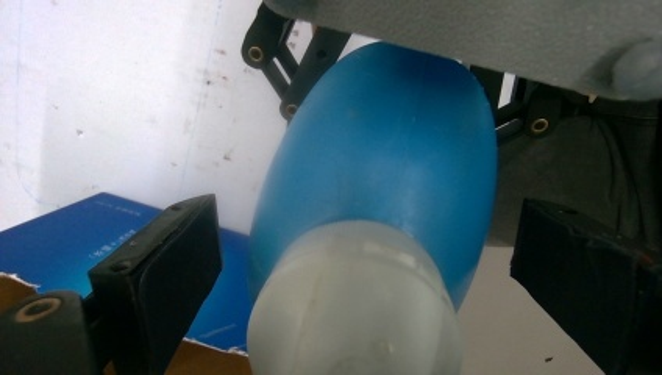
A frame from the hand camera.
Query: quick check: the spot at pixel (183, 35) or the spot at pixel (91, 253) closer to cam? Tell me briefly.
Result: The spot at pixel (91, 253) is nearer.
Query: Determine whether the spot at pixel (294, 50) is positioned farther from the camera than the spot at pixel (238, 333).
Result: yes
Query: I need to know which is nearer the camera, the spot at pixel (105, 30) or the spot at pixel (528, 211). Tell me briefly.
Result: It looks like the spot at pixel (528, 211) is nearer.
